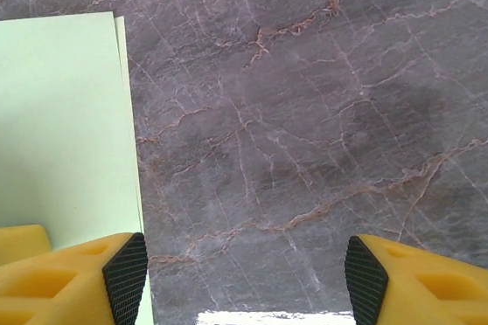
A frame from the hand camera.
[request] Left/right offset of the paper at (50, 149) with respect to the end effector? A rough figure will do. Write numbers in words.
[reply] left ten centimetres
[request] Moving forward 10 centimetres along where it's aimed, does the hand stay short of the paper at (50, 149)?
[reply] nope
